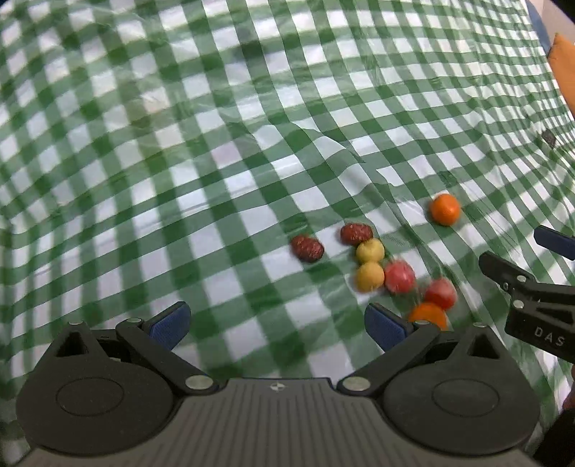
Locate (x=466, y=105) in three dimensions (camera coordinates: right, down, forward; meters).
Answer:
(0.343, -0.245, 0.354)

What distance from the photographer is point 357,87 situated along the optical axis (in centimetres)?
36.0

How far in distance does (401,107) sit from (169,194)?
370 mm

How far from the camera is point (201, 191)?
312 mm

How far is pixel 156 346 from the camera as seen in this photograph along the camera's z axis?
7.4cm

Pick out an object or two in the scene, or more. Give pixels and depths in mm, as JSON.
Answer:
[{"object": "wrinkled green-and-white checked plastic tablecloth", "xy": [216, 151], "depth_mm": 335}]

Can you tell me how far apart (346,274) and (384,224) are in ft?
0.236

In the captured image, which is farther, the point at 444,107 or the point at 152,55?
the point at 444,107

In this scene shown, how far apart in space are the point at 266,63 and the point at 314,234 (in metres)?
0.263

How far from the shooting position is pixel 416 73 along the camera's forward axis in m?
0.359

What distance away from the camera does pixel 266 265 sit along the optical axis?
0.257m

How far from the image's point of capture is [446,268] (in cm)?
23.7

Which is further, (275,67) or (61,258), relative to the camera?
(275,67)

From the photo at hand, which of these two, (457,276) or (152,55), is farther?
(152,55)

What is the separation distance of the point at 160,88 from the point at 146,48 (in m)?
0.067

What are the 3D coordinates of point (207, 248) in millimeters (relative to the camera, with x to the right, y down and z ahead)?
(-74, 10, 270)

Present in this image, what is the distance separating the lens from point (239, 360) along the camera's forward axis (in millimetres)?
208

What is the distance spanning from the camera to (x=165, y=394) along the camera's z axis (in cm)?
5.1
